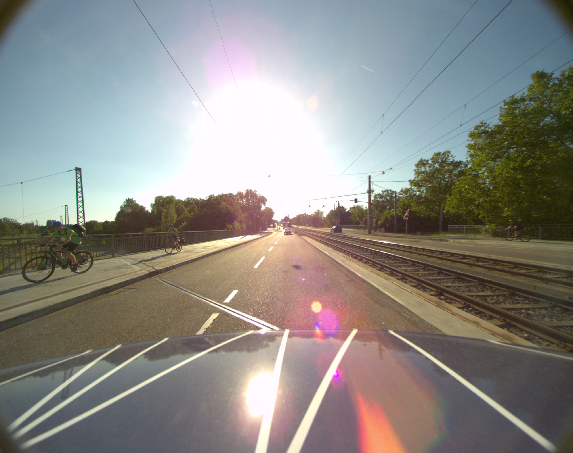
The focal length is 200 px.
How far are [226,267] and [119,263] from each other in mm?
4996

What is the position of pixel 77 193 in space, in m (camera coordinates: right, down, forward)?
(-19.70, -3.28, 18.87)

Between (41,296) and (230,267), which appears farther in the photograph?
(230,267)

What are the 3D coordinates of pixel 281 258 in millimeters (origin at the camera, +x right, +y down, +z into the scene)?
(-343, 1611, 10814)

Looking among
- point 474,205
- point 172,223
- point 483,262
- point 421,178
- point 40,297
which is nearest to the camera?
point 40,297

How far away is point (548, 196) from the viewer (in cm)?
1447

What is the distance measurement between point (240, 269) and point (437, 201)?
1566 inches

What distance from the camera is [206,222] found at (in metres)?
51.5

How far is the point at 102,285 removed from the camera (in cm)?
577

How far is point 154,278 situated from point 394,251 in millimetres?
13471

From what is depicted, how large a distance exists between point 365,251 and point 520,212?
1765 cm

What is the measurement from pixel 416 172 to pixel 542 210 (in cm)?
2619

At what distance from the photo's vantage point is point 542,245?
1422cm

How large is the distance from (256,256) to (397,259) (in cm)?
753

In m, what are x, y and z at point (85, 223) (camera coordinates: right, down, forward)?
(-19.31, -0.55, 19.27)

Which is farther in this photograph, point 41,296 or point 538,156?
point 538,156

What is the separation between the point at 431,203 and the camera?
36800 millimetres

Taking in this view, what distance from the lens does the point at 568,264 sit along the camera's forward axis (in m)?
8.96

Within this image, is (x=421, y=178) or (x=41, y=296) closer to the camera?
(x=41, y=296)

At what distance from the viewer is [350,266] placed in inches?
311

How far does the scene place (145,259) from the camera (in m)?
10.5

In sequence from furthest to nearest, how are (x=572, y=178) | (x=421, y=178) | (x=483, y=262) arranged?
(x=421, y=178) → (x=572, y=178) → (x=483, y=262)

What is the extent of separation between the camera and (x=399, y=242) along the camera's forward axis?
22864 millimetres
